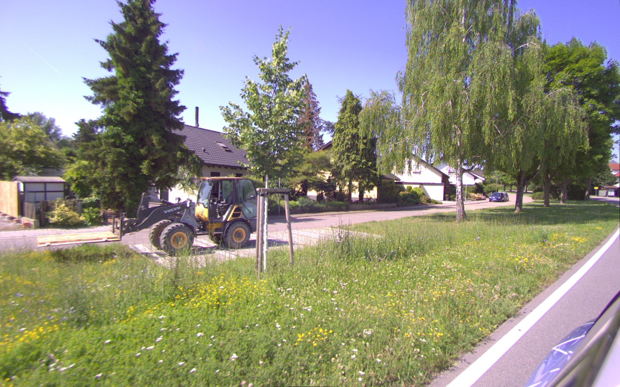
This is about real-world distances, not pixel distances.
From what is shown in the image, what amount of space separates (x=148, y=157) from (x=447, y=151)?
16.1m

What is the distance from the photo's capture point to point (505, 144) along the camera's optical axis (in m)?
16.4

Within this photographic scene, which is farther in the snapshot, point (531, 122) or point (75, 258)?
point (531, 122)

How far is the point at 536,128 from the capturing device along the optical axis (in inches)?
668

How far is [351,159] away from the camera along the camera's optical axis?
98.3 feet

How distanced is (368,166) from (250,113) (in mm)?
25927

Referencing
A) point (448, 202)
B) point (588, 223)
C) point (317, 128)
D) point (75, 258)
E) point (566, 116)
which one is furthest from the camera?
point (448, 202)

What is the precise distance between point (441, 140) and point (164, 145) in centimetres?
1530

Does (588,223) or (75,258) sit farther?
(588,223)

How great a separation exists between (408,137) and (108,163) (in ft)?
54.3

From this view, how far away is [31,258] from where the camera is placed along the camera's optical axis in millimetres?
8284

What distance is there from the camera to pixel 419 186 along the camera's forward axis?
151ft

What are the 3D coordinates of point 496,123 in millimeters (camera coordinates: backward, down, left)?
(-15713, -3161, -9345)

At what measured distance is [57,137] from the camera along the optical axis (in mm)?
69394

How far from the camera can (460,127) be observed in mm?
17564

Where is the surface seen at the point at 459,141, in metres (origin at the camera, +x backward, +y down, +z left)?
(-16.25, -2.38, -7.77)

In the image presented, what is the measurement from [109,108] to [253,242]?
12.2 metres

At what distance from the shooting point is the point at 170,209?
1039 cm

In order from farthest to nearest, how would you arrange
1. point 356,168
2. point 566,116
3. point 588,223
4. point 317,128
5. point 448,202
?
1. point 448,202
2. point 317,128
3. point 356,168
4. point 566,116
5. point 588,223

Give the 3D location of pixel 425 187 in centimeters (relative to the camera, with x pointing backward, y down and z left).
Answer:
(-5080, -37, -1894)

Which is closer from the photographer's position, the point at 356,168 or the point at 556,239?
the point at 556,239

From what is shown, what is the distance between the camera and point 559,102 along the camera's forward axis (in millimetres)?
18681

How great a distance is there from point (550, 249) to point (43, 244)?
1244 cm
